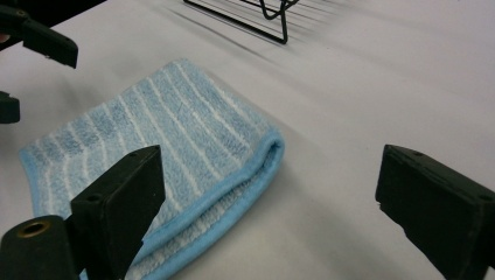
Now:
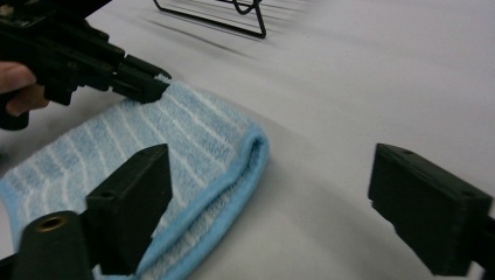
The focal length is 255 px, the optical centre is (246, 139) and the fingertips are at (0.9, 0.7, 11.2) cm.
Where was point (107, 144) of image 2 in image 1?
[127, 126]
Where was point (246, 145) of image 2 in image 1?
[264, 146]
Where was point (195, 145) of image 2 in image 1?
[214, 139]
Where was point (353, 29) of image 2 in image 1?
[371, 47]
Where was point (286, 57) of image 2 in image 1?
[305, 66]
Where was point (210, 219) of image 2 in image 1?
[222, 210]
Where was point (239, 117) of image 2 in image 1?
[260, 119]
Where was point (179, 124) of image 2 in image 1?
[199, 117]
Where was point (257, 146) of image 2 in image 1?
[274, 148]
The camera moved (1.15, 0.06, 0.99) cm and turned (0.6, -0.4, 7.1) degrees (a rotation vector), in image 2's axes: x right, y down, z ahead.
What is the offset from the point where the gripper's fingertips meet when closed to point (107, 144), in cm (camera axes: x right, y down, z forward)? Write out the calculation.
Same point in image 1: (127, 126)
Lens distortion: small
With the camera's turn undone = (127, 126) rotated by (-0.6, 0.4, -7.1) degrees = (129, 143)
Disparity in x = 129 - 107 = 22 px
Pixels from centre = 129 - 246 = -117 px
Depth = (focal length * move right - pixels from centre * move ahead) / disparity = (255 * 1.15 - (-117) * 0.99) / 22 = (293.25 - (-115.83)) / 22 = 409.08 / 22 = 18.6 cm
Right of the camera = (x - centre x) * depth / focal length = (107 - 246) * 18.6 / 255 = -10.1 cm
Down from the camera = (y - centre y) * depth / focal length = (144 - 139) * 18.6 / 255 = 0.4 cm
Offset = (right, down, depth) - fingertips = (-10.1, 0.4, 18.6) - (0.9, 0.7, 11.2) = (-11.0, -0.3, 7.4) cm
Between the fingers? no
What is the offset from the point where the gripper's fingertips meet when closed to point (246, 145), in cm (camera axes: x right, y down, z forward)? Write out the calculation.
Same point in image 1: (264, 146)
Lens distortion: small
With the camera's turn undone = (264, 146) rotated by (-0.6, 0.4, -7.1) degrees = (267, 146)
Disparity in x = 267 - 246 = 21 px
Pixels from centre = 267 - 246 = 21 px
Depth = (focal length * move right - pixels from centre * move ahead) / disparity = (255 * 1.15 - 21 * 0.99) / 21 = (293.25 - 20.79) / 21 = 272.46 / 21 = 13.0 cm
Right of the camera = (x - centre x) * depth / focal length = (246 - 246) * 13.0 / 255 = 0.0 cm
Down from the camera = (y - centre y) * depth / focal length = (145 - 139) * 13.0 / 255 = 0.3 cm
Offset = (right, down, depth) - fingertips = (0.0, 0.3, 13.0) - (0.9, 0.7, 11.2) = (-0.9, -0.4, 1.8) cm
Between the fingers? no
